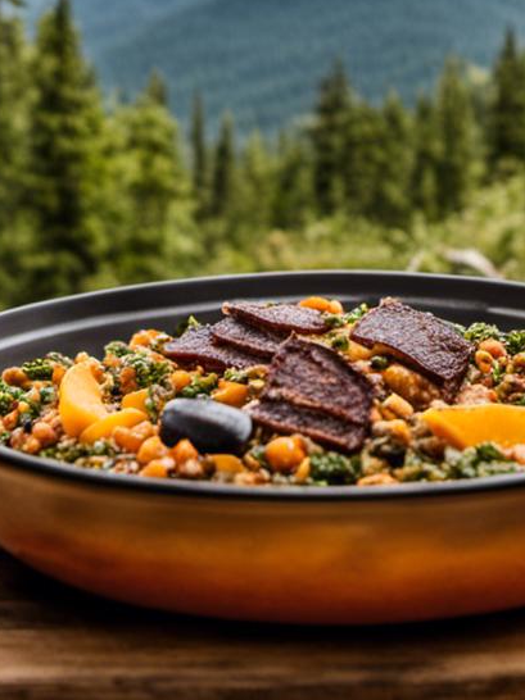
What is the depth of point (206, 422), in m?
0.619
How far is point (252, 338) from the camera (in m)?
0.712
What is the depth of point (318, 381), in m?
0.648
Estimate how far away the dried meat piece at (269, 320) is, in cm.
72.7
